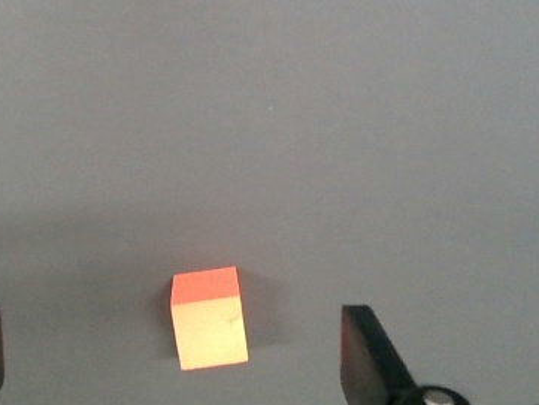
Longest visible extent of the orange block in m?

about 0.084 metres

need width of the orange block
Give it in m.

about 0.060 metres

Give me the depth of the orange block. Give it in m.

about 0.505 metres

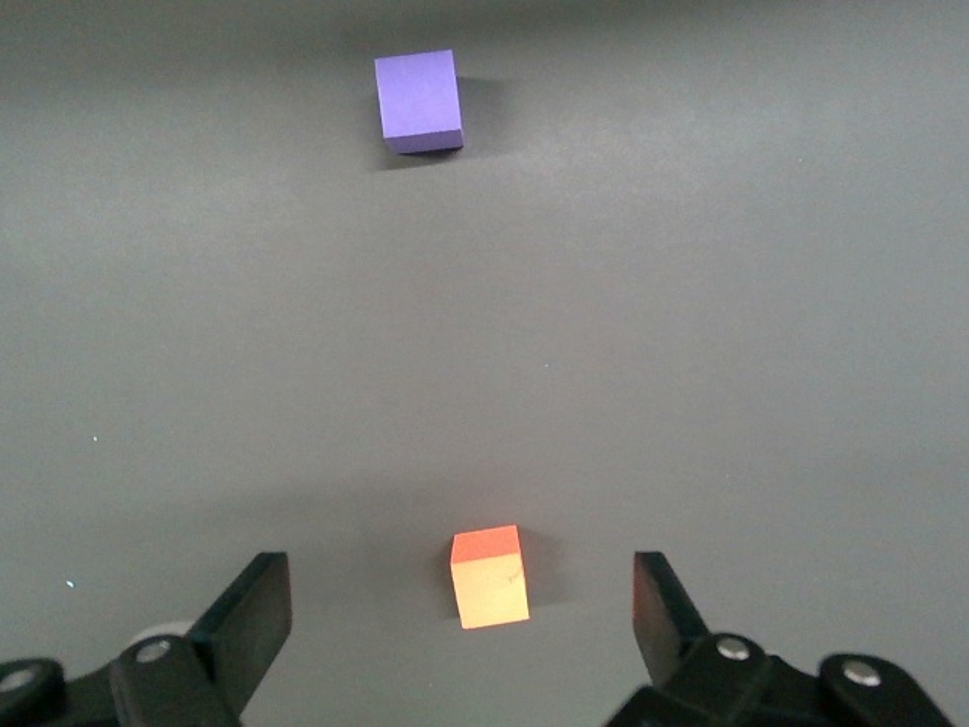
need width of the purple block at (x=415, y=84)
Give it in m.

about 0.061 metres

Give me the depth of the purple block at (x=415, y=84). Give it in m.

about 0.455 metres

